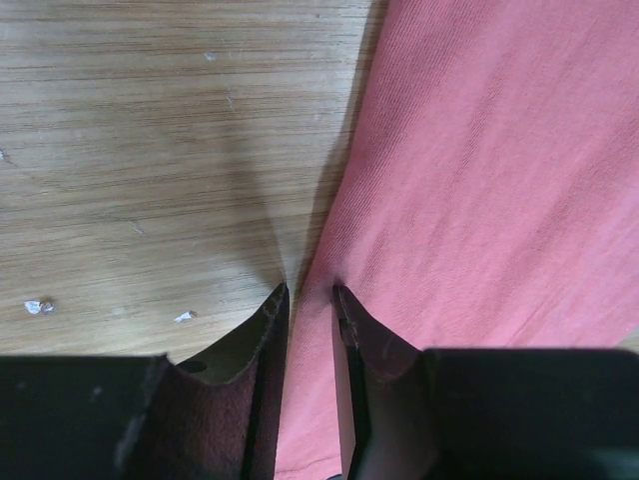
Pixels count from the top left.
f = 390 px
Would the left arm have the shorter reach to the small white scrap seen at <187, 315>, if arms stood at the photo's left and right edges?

yes

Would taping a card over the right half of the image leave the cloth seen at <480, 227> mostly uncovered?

no

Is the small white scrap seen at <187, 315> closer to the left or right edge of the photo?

left

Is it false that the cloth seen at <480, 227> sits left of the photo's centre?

yes

